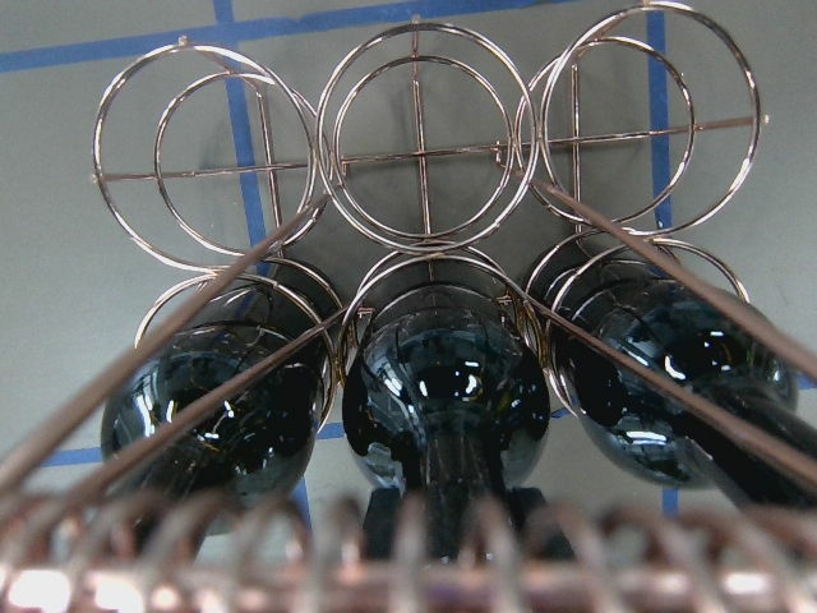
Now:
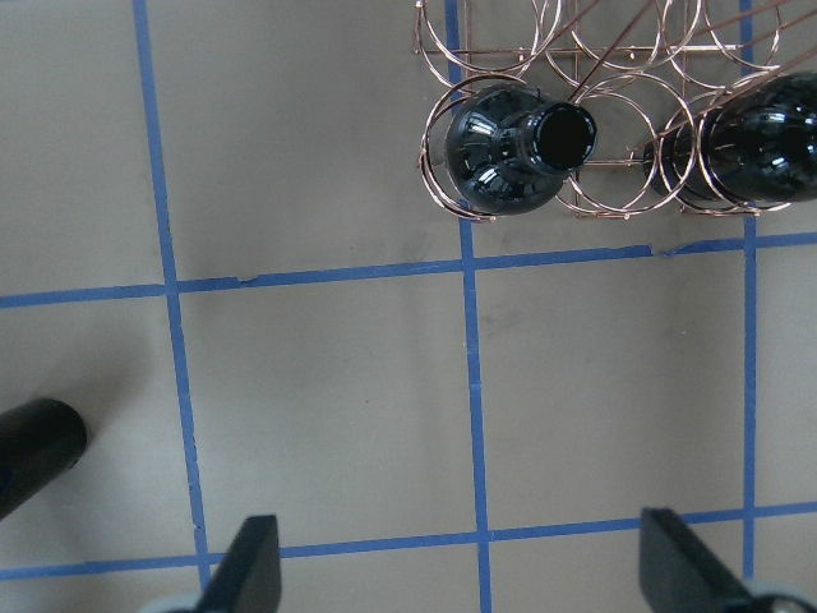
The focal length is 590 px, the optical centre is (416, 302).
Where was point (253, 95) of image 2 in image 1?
out of view
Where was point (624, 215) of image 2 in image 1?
hidden
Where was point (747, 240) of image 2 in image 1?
hidden
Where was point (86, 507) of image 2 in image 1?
out of view
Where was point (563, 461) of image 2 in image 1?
out of view
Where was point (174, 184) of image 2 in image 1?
out of view
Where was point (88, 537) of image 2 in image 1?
out of view
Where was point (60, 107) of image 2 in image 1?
out of view
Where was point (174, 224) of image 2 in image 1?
out of view
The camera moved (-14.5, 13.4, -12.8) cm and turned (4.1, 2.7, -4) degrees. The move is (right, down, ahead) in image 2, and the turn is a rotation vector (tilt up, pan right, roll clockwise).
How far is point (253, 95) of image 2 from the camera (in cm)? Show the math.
Match in image 1: out of view, so can't triangulate
Estimated depth: about 46.4 cm
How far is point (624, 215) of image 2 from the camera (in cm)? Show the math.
Match in image 1: hidden, so can't triangulate
Estimated depth: about 47.3 cm
